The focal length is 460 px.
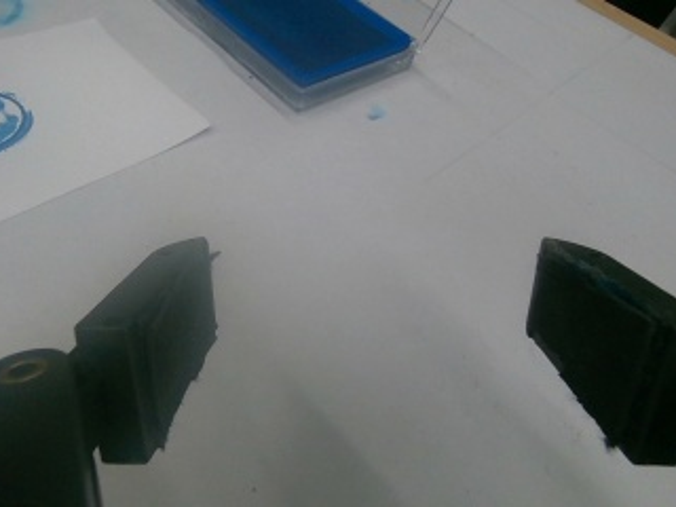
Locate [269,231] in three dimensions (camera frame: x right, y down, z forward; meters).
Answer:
(-0.027, -0.009, 0.180)

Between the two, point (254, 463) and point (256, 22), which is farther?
point (256, 22)

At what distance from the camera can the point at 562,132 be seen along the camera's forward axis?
26.2 centimetres

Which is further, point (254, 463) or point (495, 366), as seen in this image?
point (495, 366)

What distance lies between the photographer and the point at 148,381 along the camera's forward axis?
0.223 ft

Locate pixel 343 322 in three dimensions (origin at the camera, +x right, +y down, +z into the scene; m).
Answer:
(0.002, 0.024, 0.163)

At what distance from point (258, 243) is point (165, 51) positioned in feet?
0.424

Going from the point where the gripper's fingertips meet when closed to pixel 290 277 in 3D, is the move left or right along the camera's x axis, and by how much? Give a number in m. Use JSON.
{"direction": "left", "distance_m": 0.026}

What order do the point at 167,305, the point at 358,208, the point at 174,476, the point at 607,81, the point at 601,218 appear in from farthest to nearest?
1. the point at 607,81
2. the point at 601,218
3. the point at 358,208
4. the point at 174,476
5. the point at 167,305

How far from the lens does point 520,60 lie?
30.2cm

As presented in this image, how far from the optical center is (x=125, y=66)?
8.68 inches

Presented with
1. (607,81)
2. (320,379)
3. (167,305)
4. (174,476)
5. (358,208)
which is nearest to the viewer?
(167,305)

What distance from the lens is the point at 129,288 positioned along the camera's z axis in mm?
75

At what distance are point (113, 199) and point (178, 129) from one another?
47 millimetres

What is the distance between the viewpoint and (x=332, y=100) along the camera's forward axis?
0.775ft

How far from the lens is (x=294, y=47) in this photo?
0.763 ft

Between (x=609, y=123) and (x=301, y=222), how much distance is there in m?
0.213

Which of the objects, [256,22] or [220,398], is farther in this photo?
[256,22]

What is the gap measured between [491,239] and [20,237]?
18.2 cm

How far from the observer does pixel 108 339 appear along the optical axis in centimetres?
6.4

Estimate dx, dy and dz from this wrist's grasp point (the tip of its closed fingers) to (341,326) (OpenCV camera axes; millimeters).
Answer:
(-7, 19, 49)

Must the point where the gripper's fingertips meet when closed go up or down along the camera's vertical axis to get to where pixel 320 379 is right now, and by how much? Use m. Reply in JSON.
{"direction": "down", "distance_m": 0.034}

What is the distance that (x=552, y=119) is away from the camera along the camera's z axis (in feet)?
0.878

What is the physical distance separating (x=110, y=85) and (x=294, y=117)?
86 millimetres

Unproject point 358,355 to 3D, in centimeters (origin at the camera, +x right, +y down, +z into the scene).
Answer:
(0.7, 3.5, 15.6)

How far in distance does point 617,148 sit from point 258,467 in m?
0.257

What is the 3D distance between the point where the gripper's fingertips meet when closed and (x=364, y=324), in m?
0.055
